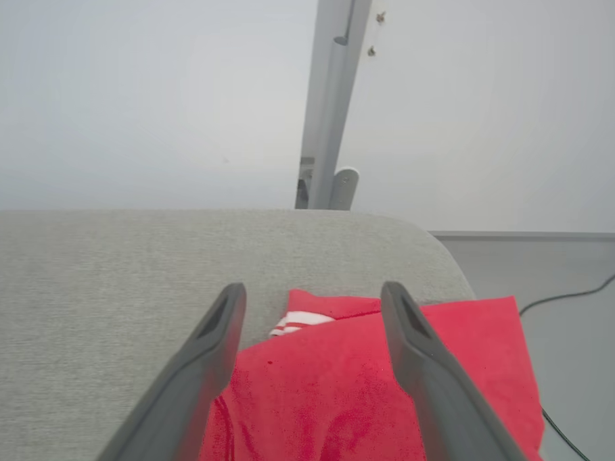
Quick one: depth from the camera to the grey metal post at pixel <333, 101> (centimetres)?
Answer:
I'd estimate 52.5 centimetres.
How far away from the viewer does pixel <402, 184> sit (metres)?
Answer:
Its depth is about 0.708 metres.
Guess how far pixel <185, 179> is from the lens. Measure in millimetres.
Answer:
Depth: 492 millimetres.
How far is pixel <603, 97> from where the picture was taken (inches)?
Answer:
I'd say 25.1 inches.
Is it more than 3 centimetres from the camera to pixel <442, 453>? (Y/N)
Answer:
Y
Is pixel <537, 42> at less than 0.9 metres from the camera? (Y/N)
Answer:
Y
